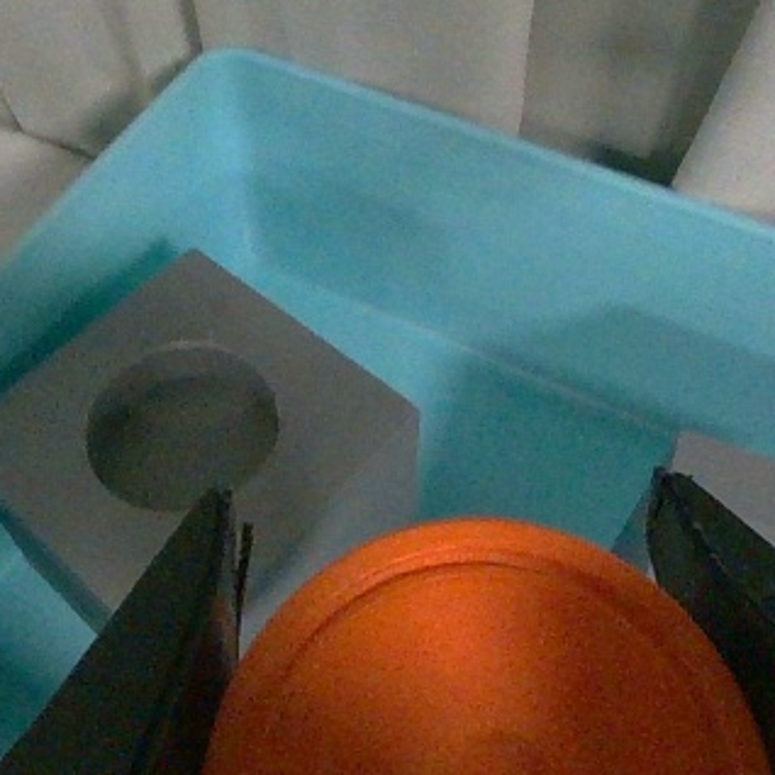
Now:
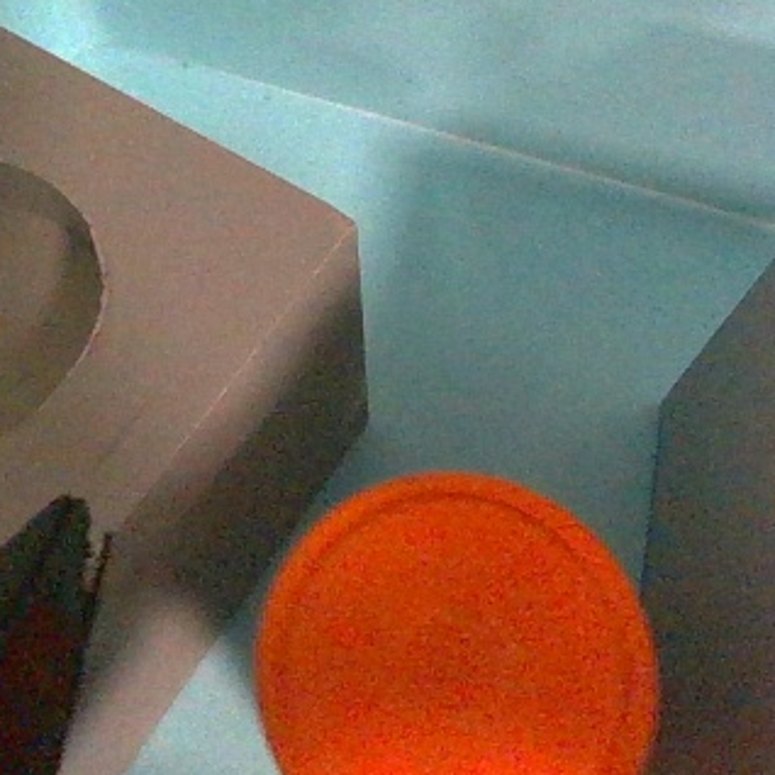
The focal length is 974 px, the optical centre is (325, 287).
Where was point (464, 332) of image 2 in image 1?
[481, 492]
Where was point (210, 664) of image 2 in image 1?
hidden
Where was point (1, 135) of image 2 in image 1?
[228, 335]
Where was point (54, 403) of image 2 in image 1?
[249, 484]
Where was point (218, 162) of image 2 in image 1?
[346, 366]
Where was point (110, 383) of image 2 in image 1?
[279, 477]
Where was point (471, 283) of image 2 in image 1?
[490, 460]
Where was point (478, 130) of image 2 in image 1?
[507, 358]
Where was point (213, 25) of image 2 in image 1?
[337, 267]
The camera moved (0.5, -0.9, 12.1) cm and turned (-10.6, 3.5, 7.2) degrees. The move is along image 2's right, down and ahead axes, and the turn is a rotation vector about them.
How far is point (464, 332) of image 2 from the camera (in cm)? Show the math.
Same point in image 1: (481, 492)
Lens distortion: small
Corrected for the turn = (481, 492) rotated by (10.6, -3.5, -7.2) degrees = (431, 292)
Parallax in y = 292 - 332 = -40 px
Pixels from centre = 292 - 287 = 5 px
Depth = (focal length × move down - pixels from centre × move ahead) / parallax = (974 × (-0.9) - 5 × 12.1) / (-40) = (-876.6 - 60.5) / (-40) = -937.1 / (-40) = 23.4 cm
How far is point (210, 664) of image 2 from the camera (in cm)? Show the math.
Same point in image 1: hidden, so can't triangulate
Estimated depth ≈ 19.4 cm
